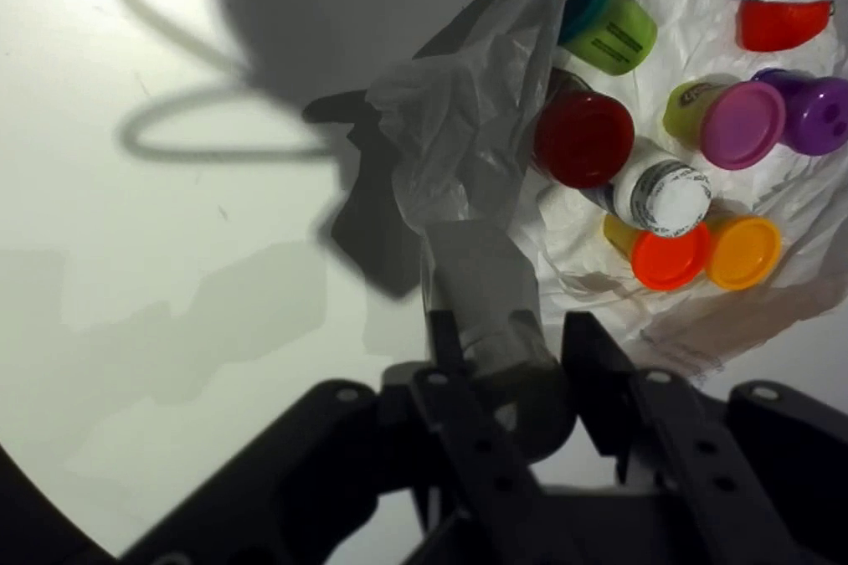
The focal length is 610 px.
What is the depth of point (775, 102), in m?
0.355
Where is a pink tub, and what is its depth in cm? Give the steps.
Position in the image: (742, 125)
Edge pixels: (724, 84), (724, 168)
Size in the image = 168 - 84 = 84 px
Actual size ~ 4.9 cm
Depth = focal length * actual size / size in the image = 610 * 4.9 / 84 = 35.6 cm
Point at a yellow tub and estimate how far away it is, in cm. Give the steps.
Position in the image: (742, 253)
Edge pixels: (743, 217), (743, 290)
Size in the image = 290 - 217 = 73 px
Actual size ~ 4.9 cm
Depth = focal length * actual size / size in the image = 610 * 4.9 / 73 = 40.9 cm
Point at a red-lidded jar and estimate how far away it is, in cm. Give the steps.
Position in the image: (584, 139)
Edge pixels: (566, 185), (600, 93)
Size in the image = sqrt((600 - 566)**2 + (185 - 93)**2) = 98 px
Actual size ~ 4.3 cm
Depth = focal length * actual size / size in the image = 610 * 4.3 / 98 = 26.8 cm
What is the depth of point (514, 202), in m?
0.307
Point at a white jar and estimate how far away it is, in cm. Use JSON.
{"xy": [670, 199], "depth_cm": 33.2}
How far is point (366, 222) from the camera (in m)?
0.393
